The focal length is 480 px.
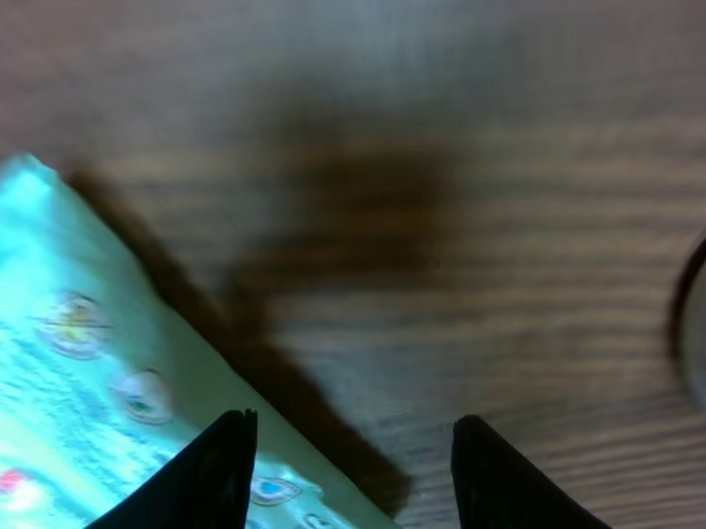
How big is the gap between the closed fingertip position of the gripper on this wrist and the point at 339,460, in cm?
3.8

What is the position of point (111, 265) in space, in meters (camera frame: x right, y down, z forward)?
(-0.052, 0.000, 0.103)

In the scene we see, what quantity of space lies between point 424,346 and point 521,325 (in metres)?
0.025

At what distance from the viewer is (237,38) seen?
0.100m

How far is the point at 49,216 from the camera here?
0.099 meters

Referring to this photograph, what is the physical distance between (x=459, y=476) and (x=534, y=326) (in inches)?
1.77

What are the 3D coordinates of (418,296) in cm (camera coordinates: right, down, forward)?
(1.6, 0.8, 11.6)

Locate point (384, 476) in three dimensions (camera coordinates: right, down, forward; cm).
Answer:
(0.9, 5.8, 12.9)

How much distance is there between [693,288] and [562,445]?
5.2cm

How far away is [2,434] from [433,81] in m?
0.125

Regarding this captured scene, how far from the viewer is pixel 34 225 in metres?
0.098

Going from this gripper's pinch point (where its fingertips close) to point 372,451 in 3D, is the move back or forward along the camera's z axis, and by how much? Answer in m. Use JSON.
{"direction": "forward", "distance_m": 0.032}

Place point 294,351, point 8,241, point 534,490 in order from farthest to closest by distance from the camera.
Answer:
point 294,351, point 8,241, point 534,490

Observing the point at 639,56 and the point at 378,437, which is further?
the point at 378,437

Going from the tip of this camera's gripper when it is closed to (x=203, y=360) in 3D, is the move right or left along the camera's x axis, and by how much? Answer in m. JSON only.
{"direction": "left", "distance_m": 0.035}

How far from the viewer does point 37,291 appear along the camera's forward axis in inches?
3.85

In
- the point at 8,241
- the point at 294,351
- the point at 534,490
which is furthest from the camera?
the point at 294,351

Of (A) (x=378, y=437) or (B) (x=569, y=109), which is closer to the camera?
(B) (x=569, y=109)

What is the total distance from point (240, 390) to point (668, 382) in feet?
0.360

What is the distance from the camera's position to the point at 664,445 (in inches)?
5.03

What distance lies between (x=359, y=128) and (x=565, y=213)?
0.052m

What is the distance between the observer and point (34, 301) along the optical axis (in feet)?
0.322

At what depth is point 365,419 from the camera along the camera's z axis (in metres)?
0.125

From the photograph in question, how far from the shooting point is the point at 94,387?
0.102m

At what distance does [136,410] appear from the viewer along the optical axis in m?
0.103

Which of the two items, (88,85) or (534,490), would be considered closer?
(534,490)

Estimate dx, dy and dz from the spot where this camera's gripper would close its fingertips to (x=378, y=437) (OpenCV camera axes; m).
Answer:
(0.006, 0.011, 0.031)
